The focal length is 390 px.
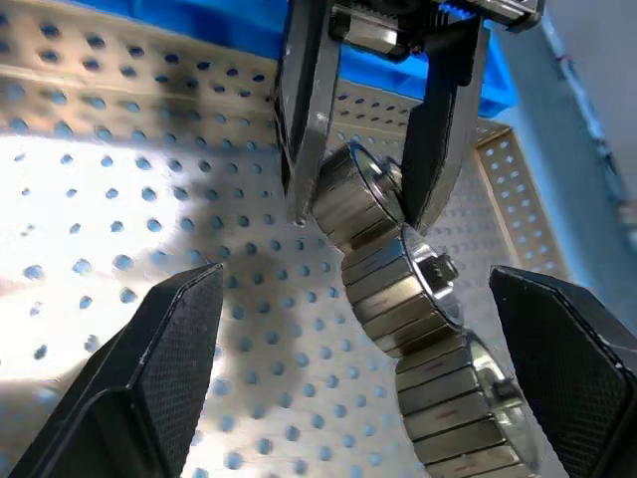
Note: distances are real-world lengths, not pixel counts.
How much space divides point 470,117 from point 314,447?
14.3cm

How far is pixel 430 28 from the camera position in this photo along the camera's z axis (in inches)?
5.08

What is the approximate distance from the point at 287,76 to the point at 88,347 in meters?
0.11

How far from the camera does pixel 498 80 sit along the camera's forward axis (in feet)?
1.04

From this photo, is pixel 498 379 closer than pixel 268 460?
Yes

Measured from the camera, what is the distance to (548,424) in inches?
3.07

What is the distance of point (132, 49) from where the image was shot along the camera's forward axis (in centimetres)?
15.1

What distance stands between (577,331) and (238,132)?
0.17 meters

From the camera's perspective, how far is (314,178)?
0.390 ft

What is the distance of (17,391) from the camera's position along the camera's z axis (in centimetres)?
11.6

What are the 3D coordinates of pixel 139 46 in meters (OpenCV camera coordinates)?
(-0.067, -0.076, 0.151)

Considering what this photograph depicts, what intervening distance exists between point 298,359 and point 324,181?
87mm

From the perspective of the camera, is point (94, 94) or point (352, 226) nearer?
point (352, 226)

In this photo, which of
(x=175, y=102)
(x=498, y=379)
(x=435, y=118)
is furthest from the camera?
(x=175, y=102)

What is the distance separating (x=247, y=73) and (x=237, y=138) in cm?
3.0

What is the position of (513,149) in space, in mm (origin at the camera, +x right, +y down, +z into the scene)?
(176, -81, 346)

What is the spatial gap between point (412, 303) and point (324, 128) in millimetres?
56

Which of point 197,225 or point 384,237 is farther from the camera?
point 197,225

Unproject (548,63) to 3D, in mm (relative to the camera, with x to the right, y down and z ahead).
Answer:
(353, -268, 586)

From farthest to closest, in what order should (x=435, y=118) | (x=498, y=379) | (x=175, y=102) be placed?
(x=175, y=102)
(x=435, y=118)
(x=498, y=379)

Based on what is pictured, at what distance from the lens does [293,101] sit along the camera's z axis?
0.11m

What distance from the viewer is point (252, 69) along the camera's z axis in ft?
0.59

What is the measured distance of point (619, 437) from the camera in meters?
0.06
